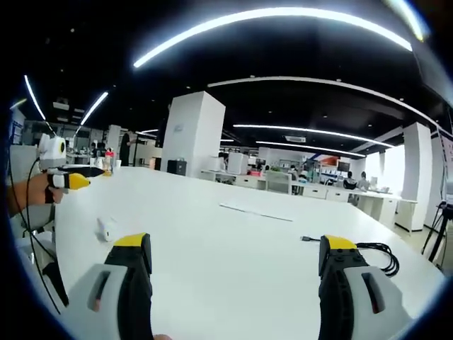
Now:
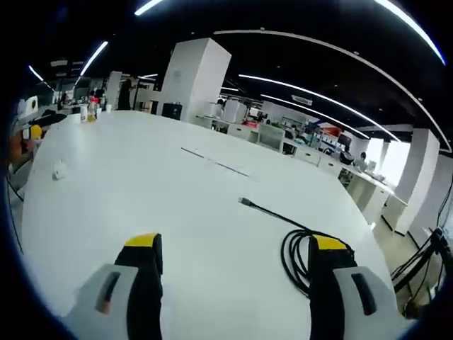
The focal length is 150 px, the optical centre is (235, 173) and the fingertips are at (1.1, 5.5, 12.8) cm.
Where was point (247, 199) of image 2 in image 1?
[306, 236]
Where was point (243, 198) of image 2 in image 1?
[303, 236]
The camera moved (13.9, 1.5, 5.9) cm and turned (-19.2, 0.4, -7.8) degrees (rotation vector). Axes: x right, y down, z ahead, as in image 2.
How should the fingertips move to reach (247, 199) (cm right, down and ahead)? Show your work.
Same point in image 1: (306, 236)
Lens distortion: too large to triangulate
Depth ≈ 30.5 cm
Right of the camera = (x - centre x) * depth / focal length = (247 - 235) * 30.5 / 150 = 2.4 cm
Down from the camera = (y - centre y) * depth / focal length = (199 - 173) * 30.5 / 150 = 5.3 cm
Offset = (right, down, depth) - fingertips = (2.4, 5.3, 30.5) - (1.1, 5.5, 12.8) = (1.3, -0.2, 17.7) cm
Is that point where the fingertips would close? no
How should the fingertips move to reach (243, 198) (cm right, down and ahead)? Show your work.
Same point in image 1: (303, 236)
Lens distortion: too large to triangulate
Depth ≈ 30.7 cm
Right of the camera ≈ 1.8 cm
Down from the camera ≈ 5.3 cm
Offset = (right, down, depth) - fingertips = (1.8, 5.3, 30.7) - (1.1, 5.5, 12.8) = (0.7, -0.2, 17.9) cm
Is that point where the fingertips would close? no
